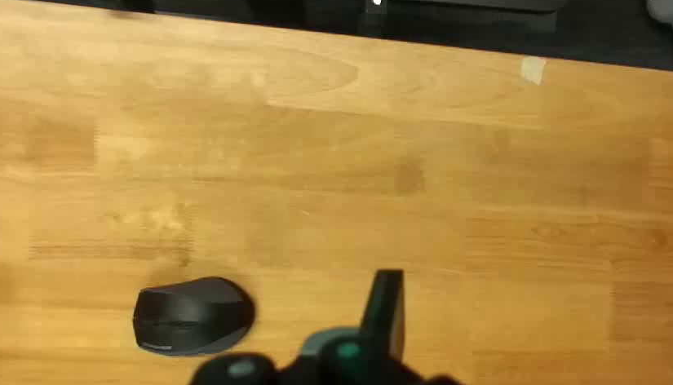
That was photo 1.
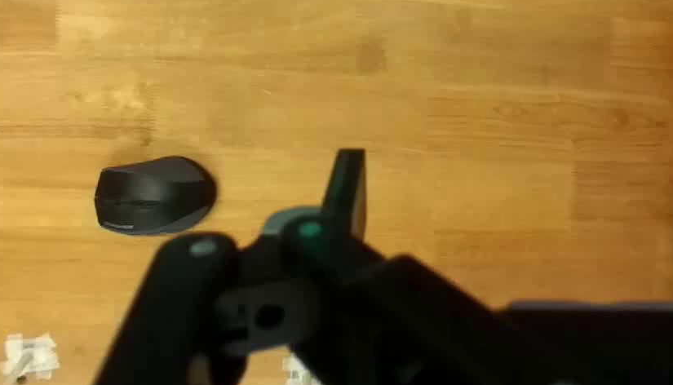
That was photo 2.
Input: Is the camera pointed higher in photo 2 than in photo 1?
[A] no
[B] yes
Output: [A]
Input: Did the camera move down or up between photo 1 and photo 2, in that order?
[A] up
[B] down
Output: [B]
